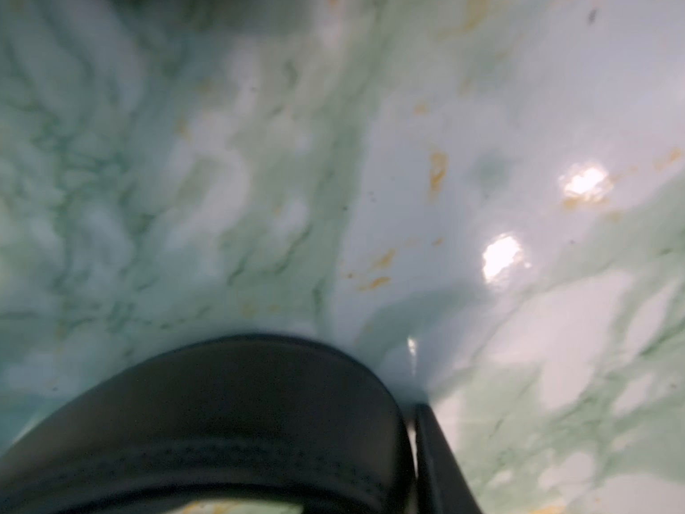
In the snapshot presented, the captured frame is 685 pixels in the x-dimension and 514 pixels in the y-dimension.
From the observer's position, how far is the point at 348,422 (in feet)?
0.23

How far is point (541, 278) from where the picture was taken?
0.225ft

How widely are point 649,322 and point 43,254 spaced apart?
0.511 feet

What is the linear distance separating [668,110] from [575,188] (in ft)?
0.07

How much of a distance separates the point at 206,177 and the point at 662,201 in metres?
0.10

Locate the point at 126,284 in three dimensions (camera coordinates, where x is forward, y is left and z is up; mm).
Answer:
(86, 55, -7)

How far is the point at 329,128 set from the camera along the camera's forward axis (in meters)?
0.06

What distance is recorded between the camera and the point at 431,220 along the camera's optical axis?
0.07 m

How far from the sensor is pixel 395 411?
0.09 m

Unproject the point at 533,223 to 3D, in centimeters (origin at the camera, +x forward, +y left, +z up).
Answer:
(6.4, -4.4, 0.7)

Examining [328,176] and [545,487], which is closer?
[328,176]

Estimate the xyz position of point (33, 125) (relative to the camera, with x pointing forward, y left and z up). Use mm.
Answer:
(72, 64, 26)

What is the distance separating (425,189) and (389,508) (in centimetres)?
6.2

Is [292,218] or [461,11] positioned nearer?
[461,11]

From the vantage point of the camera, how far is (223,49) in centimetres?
6.0

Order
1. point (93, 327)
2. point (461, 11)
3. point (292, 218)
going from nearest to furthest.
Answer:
point (461, 11) → point (292, 218) → point (93, 327)

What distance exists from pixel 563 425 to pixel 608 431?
15mm

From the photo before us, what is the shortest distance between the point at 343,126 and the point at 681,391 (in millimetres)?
118

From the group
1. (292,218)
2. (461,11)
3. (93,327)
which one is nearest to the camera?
(461,11)

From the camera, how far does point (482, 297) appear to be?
73 millimetres

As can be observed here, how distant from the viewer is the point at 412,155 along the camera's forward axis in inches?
2.44

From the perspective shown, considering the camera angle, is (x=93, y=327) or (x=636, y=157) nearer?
(x=636, y=157)

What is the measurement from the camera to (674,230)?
5.9 centimetres
